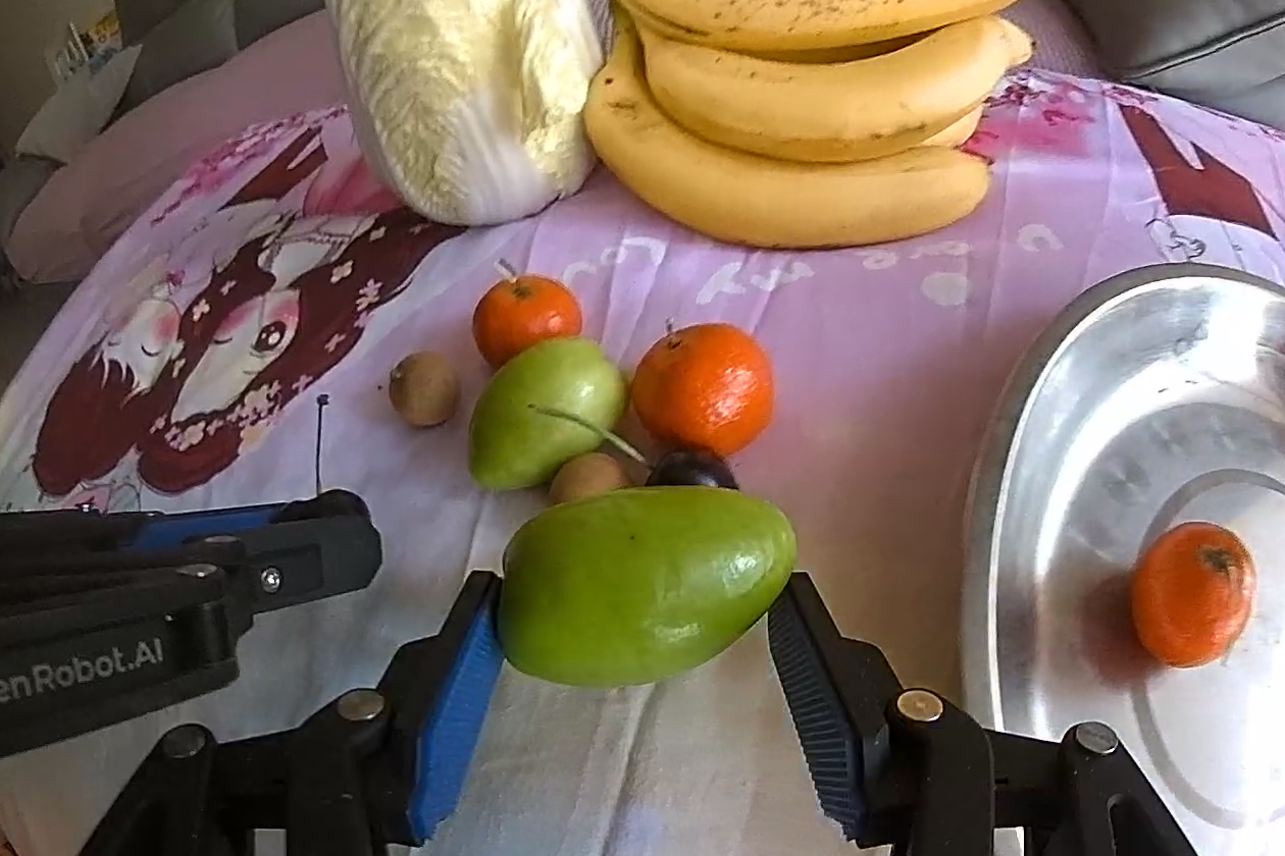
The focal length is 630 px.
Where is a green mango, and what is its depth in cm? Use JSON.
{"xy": [628, 586], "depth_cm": 10.6}
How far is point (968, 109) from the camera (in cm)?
20.0
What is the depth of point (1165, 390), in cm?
15.3
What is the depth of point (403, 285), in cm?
27.0
